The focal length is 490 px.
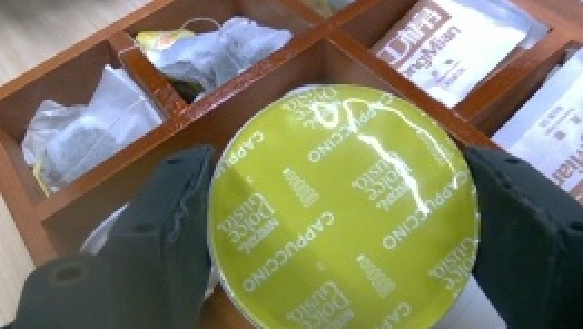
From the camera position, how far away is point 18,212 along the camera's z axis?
15.8cm

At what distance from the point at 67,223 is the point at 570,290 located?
0.487 ft

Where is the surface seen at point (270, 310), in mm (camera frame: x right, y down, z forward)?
(-4, 25, 83)

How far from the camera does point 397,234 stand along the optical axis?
0.083 m

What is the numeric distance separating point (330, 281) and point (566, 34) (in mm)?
144

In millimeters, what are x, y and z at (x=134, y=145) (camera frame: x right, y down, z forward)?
(-55, -7, 170)

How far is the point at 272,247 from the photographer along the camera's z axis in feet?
0.276

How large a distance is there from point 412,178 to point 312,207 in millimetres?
18

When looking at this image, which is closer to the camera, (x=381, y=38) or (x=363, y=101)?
(x=363, y=101)

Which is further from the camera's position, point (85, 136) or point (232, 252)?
point (85, 136)

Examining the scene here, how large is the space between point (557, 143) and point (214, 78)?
124 mm

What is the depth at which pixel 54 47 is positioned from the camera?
28.1 centimetres

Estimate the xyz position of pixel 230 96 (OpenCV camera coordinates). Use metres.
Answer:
(-0.022, -0.025, 0.177)

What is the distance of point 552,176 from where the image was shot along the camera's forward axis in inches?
6.16

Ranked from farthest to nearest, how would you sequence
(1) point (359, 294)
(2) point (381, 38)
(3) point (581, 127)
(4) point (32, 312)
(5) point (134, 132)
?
(2) point (381, 38) → (5) point (134, 132) → (3) point (581, 127) → (1) point (359, 294) → (4) point (32, 312)

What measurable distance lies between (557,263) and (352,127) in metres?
0.039

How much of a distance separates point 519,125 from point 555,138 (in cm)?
1.2

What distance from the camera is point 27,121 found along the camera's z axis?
7.90 inches

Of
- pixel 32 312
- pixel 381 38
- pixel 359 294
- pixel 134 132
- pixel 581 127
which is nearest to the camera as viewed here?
pixel 32 312

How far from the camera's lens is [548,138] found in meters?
0.160

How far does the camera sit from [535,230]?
7.4cm

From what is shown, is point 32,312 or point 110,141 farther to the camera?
point 110,141

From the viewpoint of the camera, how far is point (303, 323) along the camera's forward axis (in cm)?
8.2
